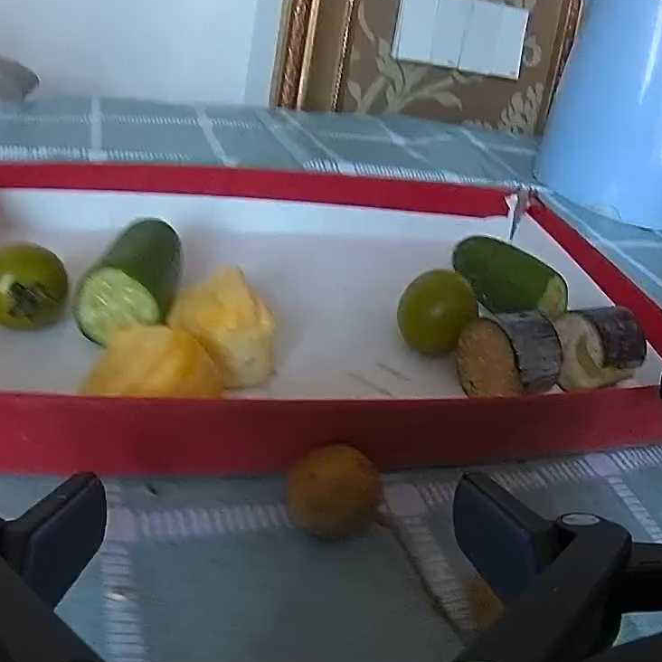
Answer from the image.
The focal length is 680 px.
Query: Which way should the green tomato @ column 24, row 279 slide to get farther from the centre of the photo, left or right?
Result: Left.
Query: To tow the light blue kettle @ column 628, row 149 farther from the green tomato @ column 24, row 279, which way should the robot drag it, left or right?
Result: Right.
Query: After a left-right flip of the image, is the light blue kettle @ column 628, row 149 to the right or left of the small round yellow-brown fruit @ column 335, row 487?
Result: Left.
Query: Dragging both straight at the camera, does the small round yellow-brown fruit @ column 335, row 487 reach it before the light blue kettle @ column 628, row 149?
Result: Yes.
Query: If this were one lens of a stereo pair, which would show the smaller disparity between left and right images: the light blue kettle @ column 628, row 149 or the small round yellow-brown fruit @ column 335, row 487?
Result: The light blue kettle.
